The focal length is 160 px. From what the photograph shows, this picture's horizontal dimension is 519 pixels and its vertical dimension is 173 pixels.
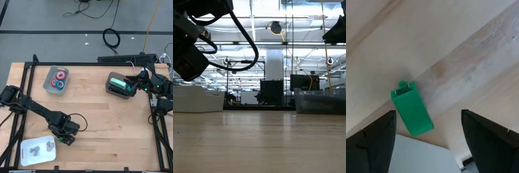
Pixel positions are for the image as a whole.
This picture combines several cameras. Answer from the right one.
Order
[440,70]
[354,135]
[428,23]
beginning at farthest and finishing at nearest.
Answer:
[440,70], [428,23], [354,135]

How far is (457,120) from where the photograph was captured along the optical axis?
0.512 ft

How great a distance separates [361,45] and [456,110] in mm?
99

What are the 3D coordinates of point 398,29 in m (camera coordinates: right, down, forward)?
(-0.019, -0.031, 0.084)

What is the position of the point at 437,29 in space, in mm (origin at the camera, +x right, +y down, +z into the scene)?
(3, -33, 90)

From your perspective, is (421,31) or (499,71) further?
(499,71)

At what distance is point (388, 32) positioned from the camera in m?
0.083

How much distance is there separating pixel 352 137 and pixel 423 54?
0.062m

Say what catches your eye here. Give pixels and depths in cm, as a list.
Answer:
- green staple remover (412, 110): 10.6 cm

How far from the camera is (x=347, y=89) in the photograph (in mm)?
98

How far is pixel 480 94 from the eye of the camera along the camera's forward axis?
5.49 inches

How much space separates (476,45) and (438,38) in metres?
0.027

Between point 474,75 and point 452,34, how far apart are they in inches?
1.62

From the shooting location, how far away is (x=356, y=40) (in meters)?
0.081

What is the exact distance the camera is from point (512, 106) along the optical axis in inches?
6.56

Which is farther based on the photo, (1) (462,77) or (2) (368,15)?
(1) (462,77)

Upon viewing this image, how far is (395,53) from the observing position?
0.303 feet

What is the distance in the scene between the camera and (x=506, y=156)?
2.61 inches
